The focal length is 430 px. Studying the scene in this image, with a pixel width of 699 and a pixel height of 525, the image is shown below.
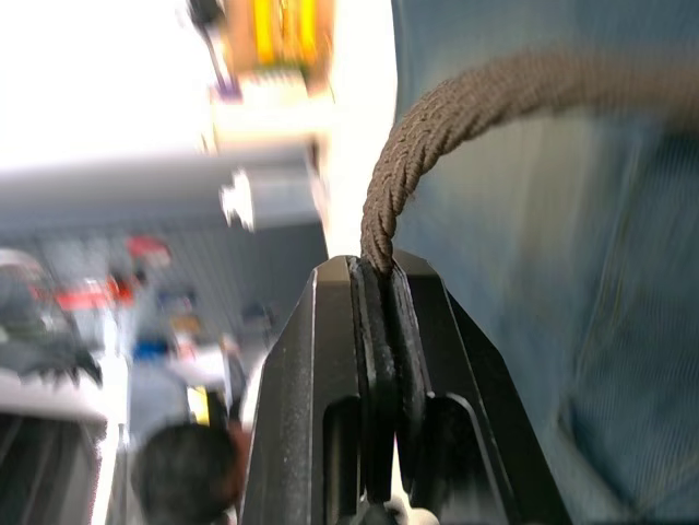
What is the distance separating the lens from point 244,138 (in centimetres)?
56.1

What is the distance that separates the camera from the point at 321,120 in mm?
591

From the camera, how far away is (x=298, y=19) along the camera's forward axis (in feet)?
1.624

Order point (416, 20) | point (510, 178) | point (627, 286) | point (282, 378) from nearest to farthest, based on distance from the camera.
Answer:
point (282, 378)
point (627, 286)
point (510, 178)
point (416, 20)

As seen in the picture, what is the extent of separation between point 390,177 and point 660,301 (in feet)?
0.360

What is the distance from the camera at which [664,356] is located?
0.129 meters

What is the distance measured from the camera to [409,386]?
0.198ft

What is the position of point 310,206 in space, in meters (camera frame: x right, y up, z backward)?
(-0.056, 0.075, -0.683)

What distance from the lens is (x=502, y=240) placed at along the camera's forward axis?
0.210 metres

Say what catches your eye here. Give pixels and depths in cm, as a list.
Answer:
- braided belt [437, 130]: 6.9 cm

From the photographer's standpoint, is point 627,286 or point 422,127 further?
point 627,286

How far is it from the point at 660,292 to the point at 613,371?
3.8cm

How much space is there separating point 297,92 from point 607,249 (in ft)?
1.662

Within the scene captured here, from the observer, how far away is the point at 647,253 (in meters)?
0.129

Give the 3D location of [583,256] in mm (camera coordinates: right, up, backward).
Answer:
(91, -2, -157)

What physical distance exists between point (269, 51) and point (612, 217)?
487 millimetres

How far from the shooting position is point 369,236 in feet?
0.255

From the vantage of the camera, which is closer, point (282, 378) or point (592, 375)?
point (282, 378)
